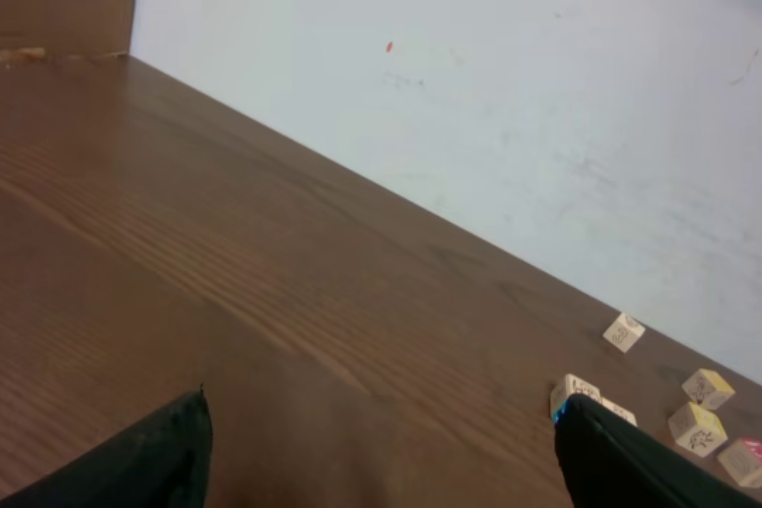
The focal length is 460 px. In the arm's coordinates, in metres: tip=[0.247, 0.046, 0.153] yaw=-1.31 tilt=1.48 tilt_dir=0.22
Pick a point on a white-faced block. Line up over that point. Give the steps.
White-faced block: pixel (697, 431)
Going straight down, the gripper lands: below the picture
Error right in the picture ≈ 0.369 m
Error up in the picture ≈ 0.205 m
Picture right, in the arm's axes = (cos(yaw), sin(yaw)) = (cos(-1.31), sin(-1.31)) = (0.258, -0.966)
Picture up, in the arm's axes = (-sin(yaw), cos(yaw)) = (0.966, 0.258)
Move = error right × picture right + error up × picture up = 0.369 × (0.258, -0.966) + 0.205 × (0.966, 0.258) = (0.293, -0.304) m
Goal = tip + move = (0.247, 0.046) + (0.293, -0.304) = (0.540, -0.258) m
Distance to move = √(0.293² + (-0.304)²) = 0.422 m
Lined up to begin with (within 0.02 m)? 0.422 ≥ 0.02, so no
